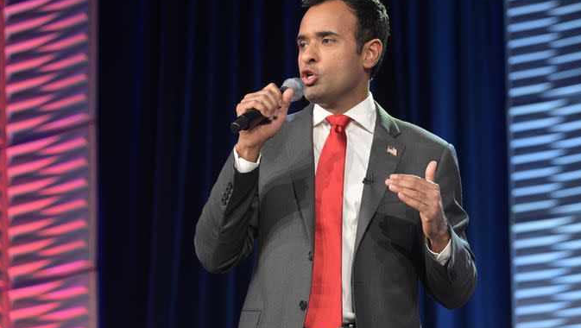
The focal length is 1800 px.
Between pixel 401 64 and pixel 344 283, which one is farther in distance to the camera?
pixel 401 64

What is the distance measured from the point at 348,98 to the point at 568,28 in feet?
10.1

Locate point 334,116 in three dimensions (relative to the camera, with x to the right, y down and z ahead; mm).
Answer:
(112, -120, 4585)

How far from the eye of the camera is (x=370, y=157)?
4455mm

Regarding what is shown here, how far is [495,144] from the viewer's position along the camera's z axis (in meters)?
7.83

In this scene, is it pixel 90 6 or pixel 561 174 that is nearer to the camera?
pixel 561 174

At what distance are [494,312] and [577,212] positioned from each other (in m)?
0.60

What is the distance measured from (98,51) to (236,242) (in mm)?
4732

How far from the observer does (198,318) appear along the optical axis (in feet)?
27.4

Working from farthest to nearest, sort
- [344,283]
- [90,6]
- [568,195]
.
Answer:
[90,6]
[568,195]
[344,283]

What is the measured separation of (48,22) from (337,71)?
14.4 ft

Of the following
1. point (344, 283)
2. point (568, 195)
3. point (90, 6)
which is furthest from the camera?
point (90, 6)

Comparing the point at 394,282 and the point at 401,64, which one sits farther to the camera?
the point at 401,64

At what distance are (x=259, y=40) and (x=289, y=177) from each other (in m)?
4.34

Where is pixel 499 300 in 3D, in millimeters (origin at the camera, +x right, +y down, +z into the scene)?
(880, 576, 7575)

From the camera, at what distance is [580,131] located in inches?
292

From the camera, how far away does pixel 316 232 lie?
425cm

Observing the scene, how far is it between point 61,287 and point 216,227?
4.21 m

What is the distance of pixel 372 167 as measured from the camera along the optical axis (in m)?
4.42

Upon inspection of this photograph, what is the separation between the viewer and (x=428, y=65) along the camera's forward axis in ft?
26.5

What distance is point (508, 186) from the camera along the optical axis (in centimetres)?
764

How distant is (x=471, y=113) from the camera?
788 cm

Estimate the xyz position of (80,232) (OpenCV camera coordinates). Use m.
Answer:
(-0.97, 0.32, 8.35)
